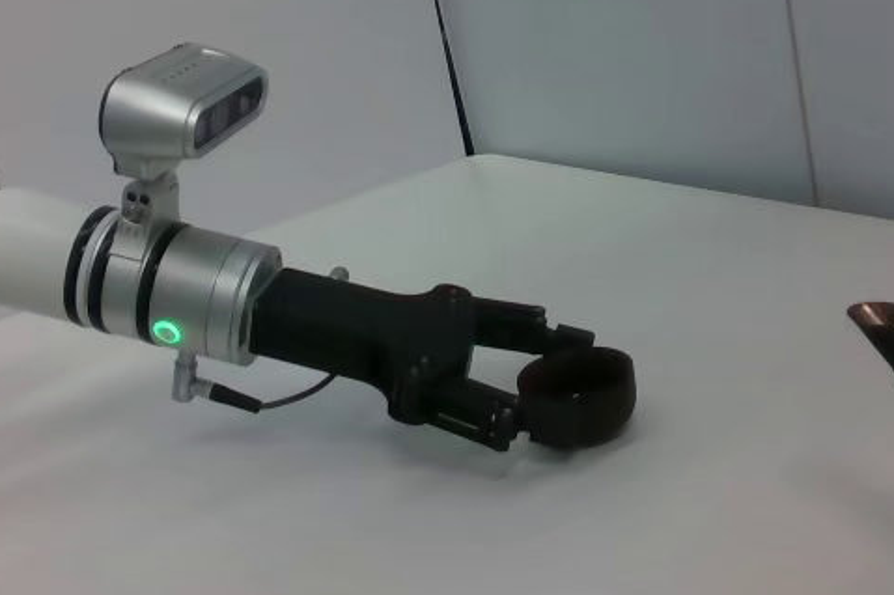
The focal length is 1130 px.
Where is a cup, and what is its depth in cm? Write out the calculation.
Pixel: (579, 398)
Endpoints: (519, 406), (636, 393)
Apparent span = sqrt((636 - 519)^2 + (406 - 393)^2) = 118 px
Physical span ≈ 5.0 cm
Depth = focal length * physical span / apparent span = 1130 * 5.0 / 118 = 47.9 cm
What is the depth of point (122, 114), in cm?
46.0
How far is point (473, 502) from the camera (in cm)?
46.2
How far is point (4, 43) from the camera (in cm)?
81.6
